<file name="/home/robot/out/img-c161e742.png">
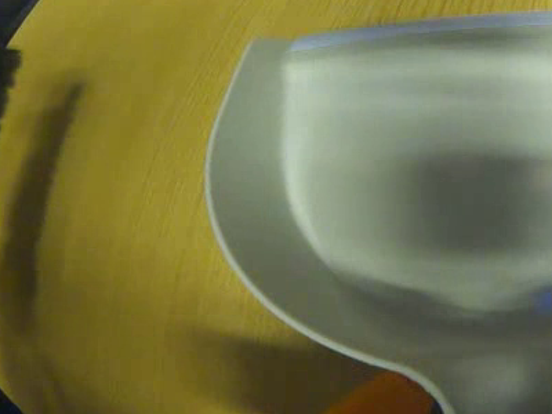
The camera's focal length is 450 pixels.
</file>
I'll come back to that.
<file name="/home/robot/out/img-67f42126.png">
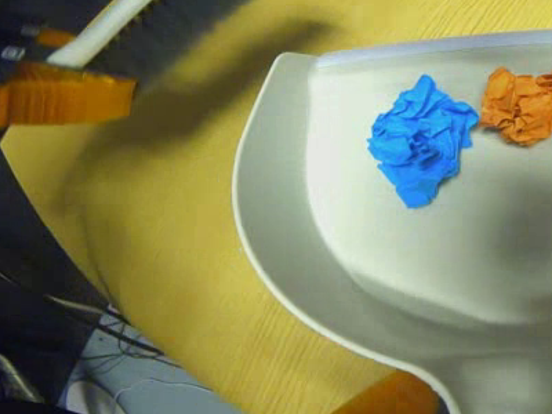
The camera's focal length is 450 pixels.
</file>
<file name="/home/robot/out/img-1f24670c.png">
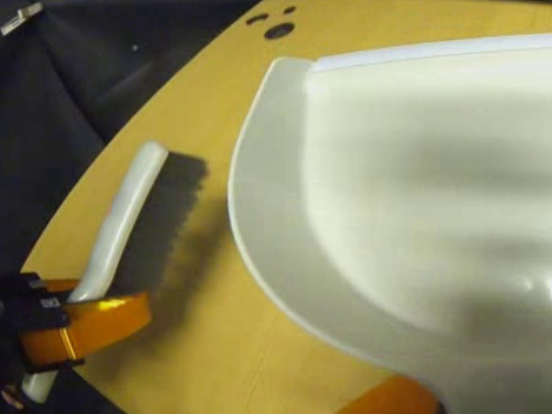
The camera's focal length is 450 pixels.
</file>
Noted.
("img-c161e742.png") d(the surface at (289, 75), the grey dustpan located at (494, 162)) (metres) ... 0.11
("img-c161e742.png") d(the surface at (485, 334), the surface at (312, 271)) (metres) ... 0.07
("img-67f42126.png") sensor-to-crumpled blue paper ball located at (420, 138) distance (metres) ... 0.17
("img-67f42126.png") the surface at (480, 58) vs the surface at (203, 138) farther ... surface at (203, 138)
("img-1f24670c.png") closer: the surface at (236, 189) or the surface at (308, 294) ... surface at (308, 294)
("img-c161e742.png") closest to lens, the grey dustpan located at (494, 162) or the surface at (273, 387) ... grey dustpan located at (494, 162)
